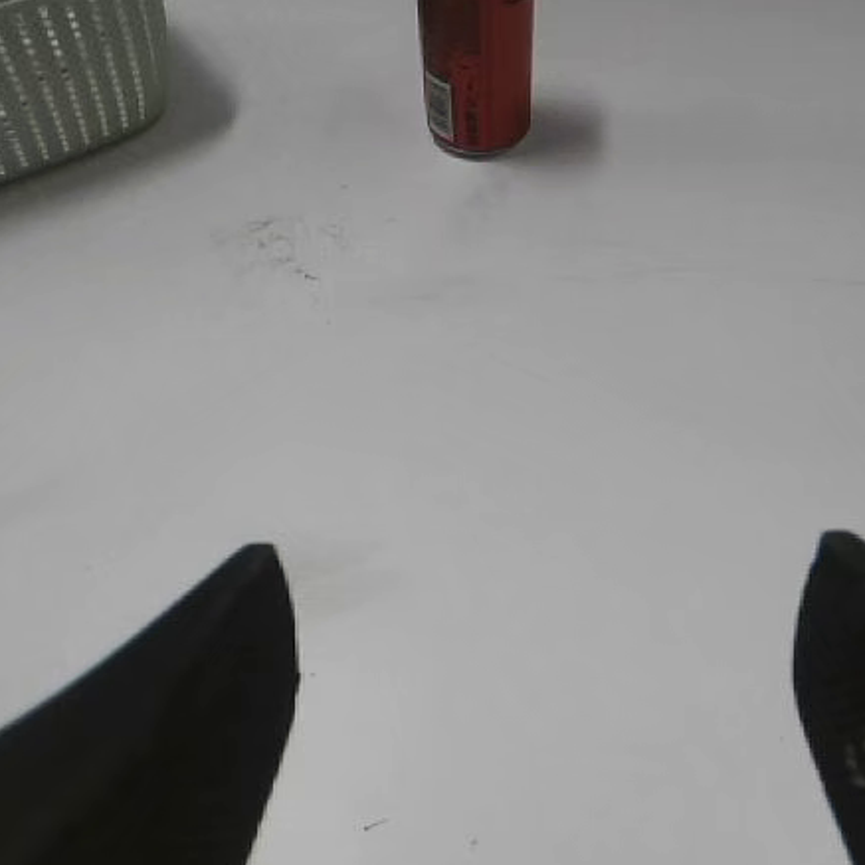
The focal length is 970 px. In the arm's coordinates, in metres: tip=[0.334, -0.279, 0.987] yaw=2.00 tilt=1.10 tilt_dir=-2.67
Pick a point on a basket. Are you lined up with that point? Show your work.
Basket: pixel (46, 66)
Going straight down, the gripper lands: below the picture
Offset right in the picture ≈ -0.233 m
Offset up in the picture ≈ 0.349 m
Picture right, in the arm's axes = (cos(yaw), sin(yaw)) = (cos(2.00), sin(2.00)) = (-0.416, 0.909)
Picture up, in the arm's axes = (-sin(yaw), cos(yaw)) = (-0.909, -0.416)
Move = offset right × picture right + offset up × picture up = -0.233 × (-0.416, 0.909) + 0.349 × (-0.909, -0.416) = (-0.220, -0.357) m
Target = tip + move = (0.334, -0.279) + (-0.220, -0.357) = (0.114, -0.636) m
Distance to move = √((-0.220)² + (-0.357)²) = 0.419 m
Lined up (within 0.02 m)? 0.419 ≥ 0.02, so no
